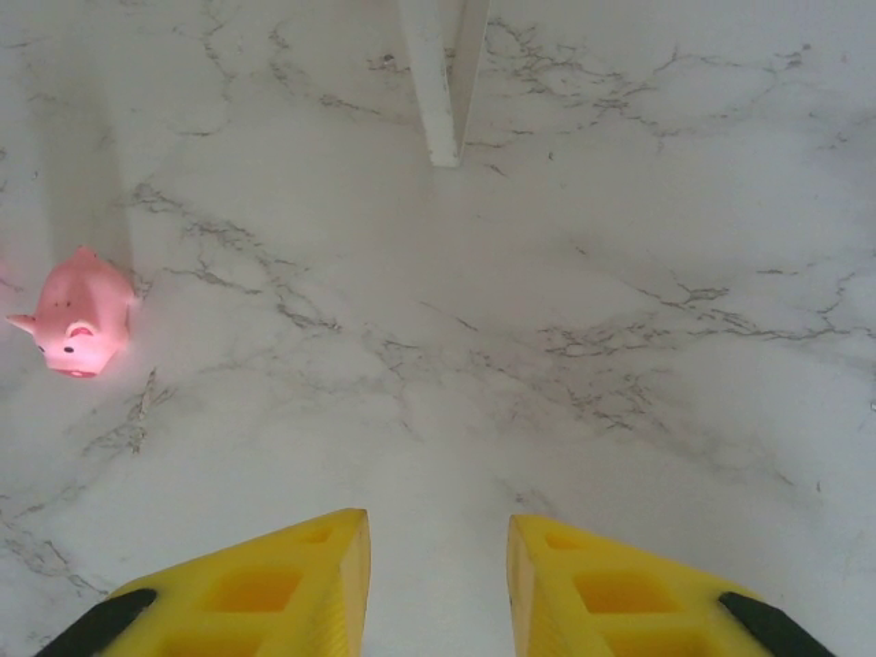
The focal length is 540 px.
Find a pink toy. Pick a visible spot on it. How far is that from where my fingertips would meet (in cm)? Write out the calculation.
Where the fingertips would meet: at (441, 540), depth ≈ 9.3 cm
Pink toy: at (80, 316), depth ≈ 20.3 cm
Ahead = object depth - fingertip depth = 20.3 - 9.3 = 11.0 cm
Right of the fingertips ≈ -13.6 cm
Down from the fingertips ≈ -4.2 cm
Distance = sqrt(ahead^2 + right^2 + down^2) = sqrt(11.0^2 + (-13.6)^2 + (-4.2)^2) = 18.0 cm
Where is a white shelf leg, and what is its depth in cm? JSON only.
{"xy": [440, 82], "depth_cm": 18.2}
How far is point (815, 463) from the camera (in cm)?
18.1
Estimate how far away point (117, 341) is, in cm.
21.6
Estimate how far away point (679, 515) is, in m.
0.18
